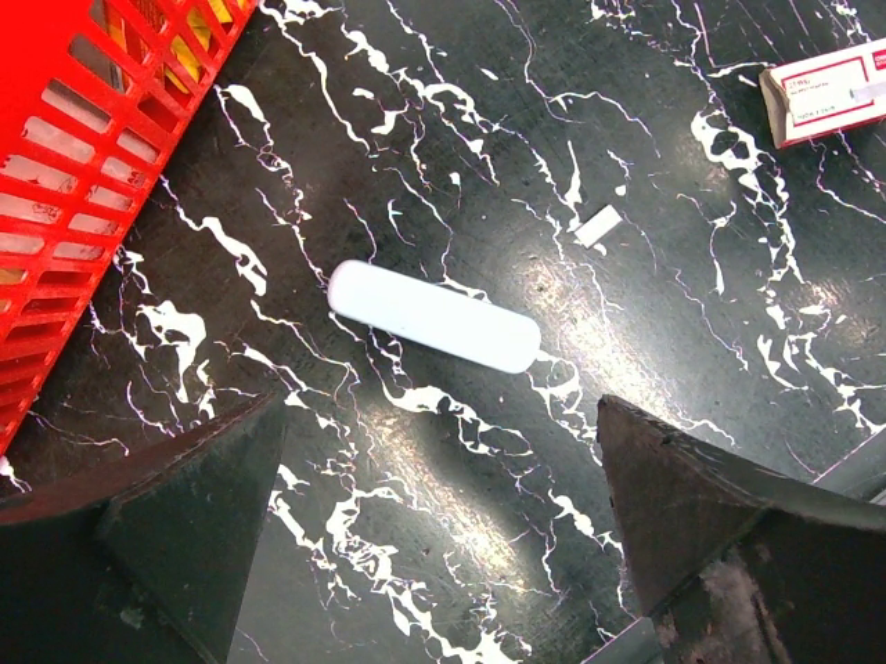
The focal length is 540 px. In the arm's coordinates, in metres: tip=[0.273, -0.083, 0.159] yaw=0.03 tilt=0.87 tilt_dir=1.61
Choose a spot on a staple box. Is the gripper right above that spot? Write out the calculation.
Staple box: pixel (829, 89)
Spot straight below the gripper: (442, 372)
Offset right in the image ~ 0.203 m
Offset up in the image ~ 0.152 m
Image right, in the arm's axes = (cos(yaw), sin(yaw)) = (cos(0.03), sin(0.03)) = (1.000, 0.030)
Image up, in the arm's axes = (-sin(yaw), cos(yaw)) = (-0.030, 1.000)
Move = offset right * image right + offset up * image up = 0.203 * (1.000, 0.030) + 0.152 * (-0.030, 1.000) = (0.198, 0.158) m
Target = tip + move = (0.273, -0.083) + (0.198, 0.158) = (0.471, 0.075) m
Distance to move = sqrt(0.198**2 + 0.158**2) = 0.253 m
Lined up (within 0.02 m)? 0.253 >= 0.02, so no
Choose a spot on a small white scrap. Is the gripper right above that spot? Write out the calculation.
Small white scrap: pixel (597, 226)
Spot straight below the gripper: (442, 372)
Offset right in the image ~ 0.084 m
Offset up in the image ~ 0.082 m
Image right, in the arm's axes = (cos(yaw), sin(yaw)) = (cos(0.03), sin(0.03)) = (1.000, 0.030)
Image up, in the arm's axes = (-sin(yaw), cos(yaw)) = (-0.030, 1.000)
Move = offset right * image right + offset up * image up = 0.084 * (1.000, 0.030) + 0.082 * (-0.030, 1.000) = (0.082, 0.085) m
Target = tip + move = (0.273, -0.083) + (0.082, 0.085) = (0.355, 0.002) m
Distance to move = sqrt(0.082**2 + 0.085**2) = 0.118 m
Lined up (within 0.02 m)? 0.118 >= 0.02, so no
